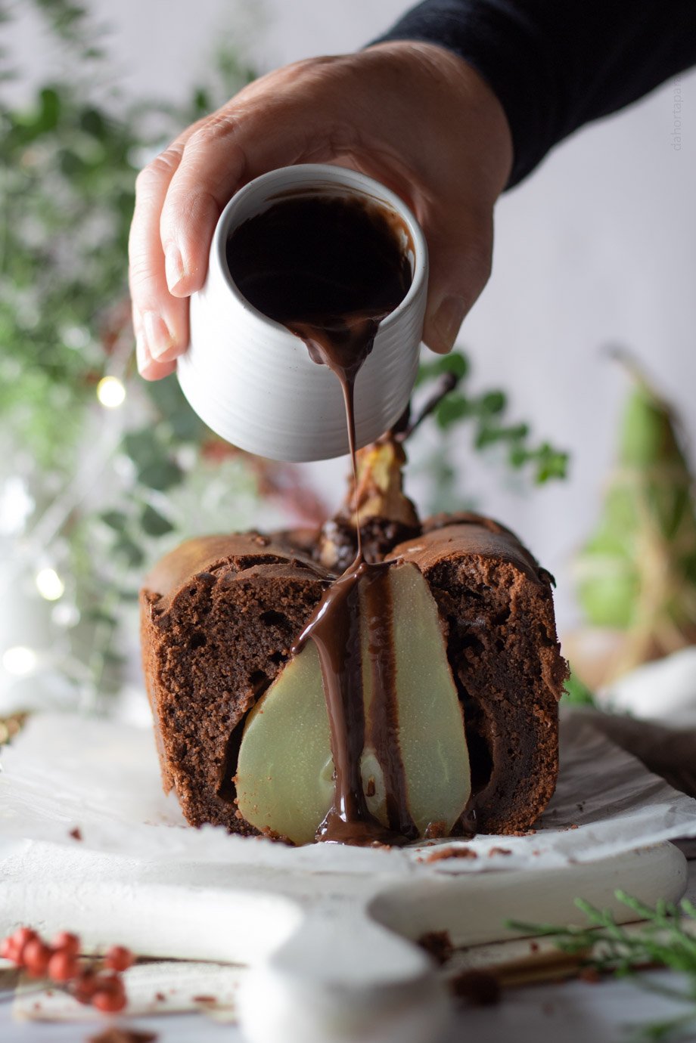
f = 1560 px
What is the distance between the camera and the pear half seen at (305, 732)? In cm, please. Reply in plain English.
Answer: Roughly 40.3 cm.
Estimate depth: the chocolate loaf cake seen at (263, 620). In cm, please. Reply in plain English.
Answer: Looks like 40.7 cm.
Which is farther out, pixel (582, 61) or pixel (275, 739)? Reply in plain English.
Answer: Pixel (582, 61) is further.
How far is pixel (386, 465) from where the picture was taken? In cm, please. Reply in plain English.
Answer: Roughly 46.1 cm from the viewpoint.
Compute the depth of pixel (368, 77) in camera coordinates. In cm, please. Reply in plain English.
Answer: Pixel (368, 77) sits about 44.0 cm away.
